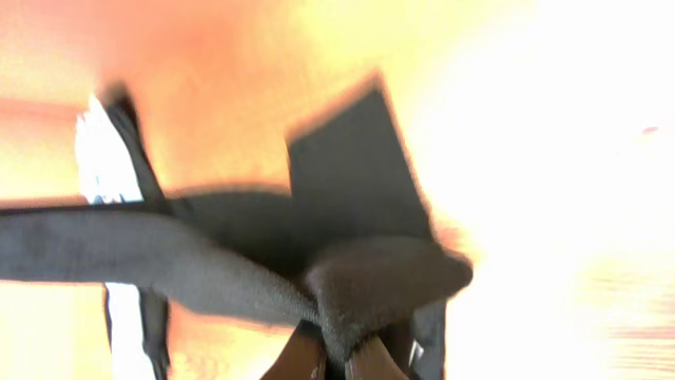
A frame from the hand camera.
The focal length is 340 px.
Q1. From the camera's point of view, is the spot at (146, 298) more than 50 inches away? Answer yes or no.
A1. no

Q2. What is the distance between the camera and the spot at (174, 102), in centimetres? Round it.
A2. 64 centimetres

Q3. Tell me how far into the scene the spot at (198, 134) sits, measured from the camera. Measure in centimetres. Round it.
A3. 59 centimetres

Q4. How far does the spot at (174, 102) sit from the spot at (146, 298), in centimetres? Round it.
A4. 36 centimetres

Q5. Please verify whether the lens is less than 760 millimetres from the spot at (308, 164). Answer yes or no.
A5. yes

